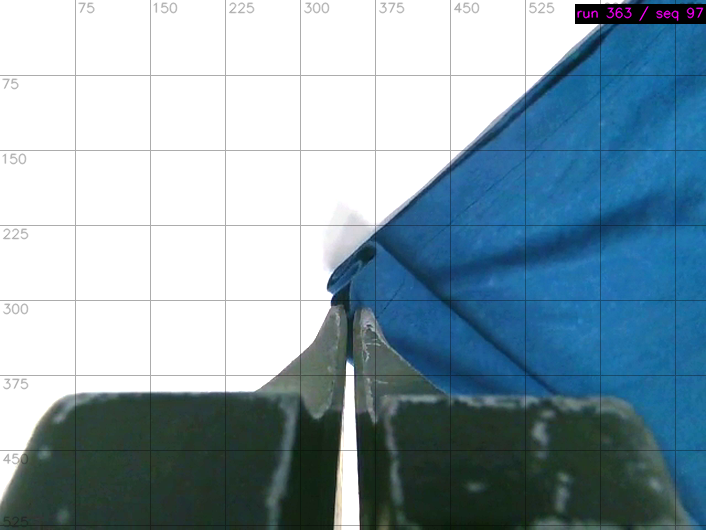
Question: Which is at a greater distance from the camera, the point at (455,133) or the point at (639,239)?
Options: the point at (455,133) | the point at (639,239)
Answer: the point at (639,239)

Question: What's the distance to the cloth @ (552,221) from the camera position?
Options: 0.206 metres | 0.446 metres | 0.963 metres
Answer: 0.206 metres

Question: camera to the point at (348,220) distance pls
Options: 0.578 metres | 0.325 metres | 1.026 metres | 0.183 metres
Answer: 0.183 metres

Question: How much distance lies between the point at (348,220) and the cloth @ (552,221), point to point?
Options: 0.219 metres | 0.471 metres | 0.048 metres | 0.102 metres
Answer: 0.102 metres

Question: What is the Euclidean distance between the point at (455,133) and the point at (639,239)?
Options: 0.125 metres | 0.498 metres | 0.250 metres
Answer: 0.125 metres

